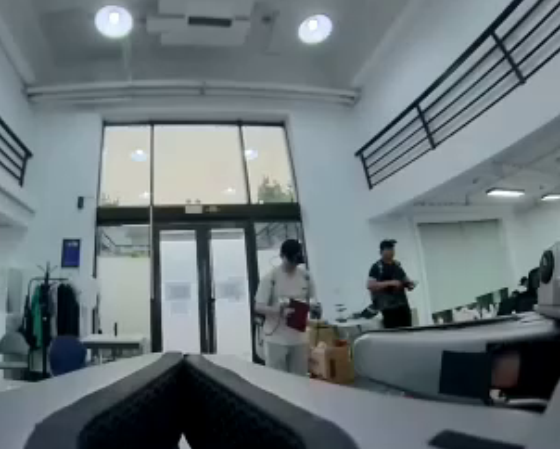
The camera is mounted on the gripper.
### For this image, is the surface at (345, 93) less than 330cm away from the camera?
no

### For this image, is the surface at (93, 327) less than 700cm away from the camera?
yes

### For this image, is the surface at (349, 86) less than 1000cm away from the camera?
yes

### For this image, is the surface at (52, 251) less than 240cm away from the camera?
no

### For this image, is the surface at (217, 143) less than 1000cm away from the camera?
yes

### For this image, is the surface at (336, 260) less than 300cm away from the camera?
no

